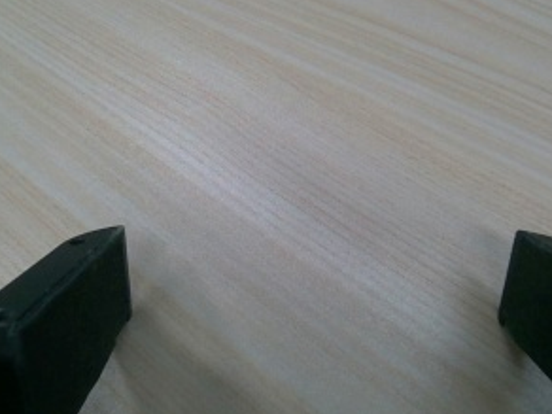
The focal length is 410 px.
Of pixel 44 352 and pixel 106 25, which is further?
pixel 106 25

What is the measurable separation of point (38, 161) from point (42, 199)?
0.045 feet

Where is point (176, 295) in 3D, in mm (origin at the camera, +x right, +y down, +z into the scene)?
(-24, 22, 101)

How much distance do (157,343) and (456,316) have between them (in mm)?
71

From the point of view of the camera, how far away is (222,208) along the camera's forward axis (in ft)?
0.369

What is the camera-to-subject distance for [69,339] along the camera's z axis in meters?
0.061

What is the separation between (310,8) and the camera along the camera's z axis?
0.503 feet

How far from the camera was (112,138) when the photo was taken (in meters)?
0.124

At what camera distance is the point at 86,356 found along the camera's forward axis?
0.066 m

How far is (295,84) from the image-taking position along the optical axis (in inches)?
5.30

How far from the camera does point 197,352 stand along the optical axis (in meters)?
0.094

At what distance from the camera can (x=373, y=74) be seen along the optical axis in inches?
5.39

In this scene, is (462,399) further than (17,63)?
No

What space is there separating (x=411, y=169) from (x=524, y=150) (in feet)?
0.118

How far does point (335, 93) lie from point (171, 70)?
0.181 ft

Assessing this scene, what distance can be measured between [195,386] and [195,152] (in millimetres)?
64

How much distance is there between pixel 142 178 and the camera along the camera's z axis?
4.61 inches

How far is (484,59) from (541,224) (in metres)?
0.063

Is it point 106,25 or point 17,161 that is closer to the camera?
point 17,161

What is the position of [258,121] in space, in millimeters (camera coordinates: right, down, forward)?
(-6, -26, 127)

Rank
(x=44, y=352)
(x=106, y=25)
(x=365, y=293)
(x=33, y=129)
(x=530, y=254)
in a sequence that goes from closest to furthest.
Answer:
(x=44, y=352) → (x=530, y=254) → (x=365, y=293) → (x=33, y=129) → (x=106, y=25)

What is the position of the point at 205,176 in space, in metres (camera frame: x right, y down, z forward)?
(-0.020, -0.009, 0.117)

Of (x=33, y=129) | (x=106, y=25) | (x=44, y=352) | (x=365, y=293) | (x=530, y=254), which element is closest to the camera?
(x=44, y=352)
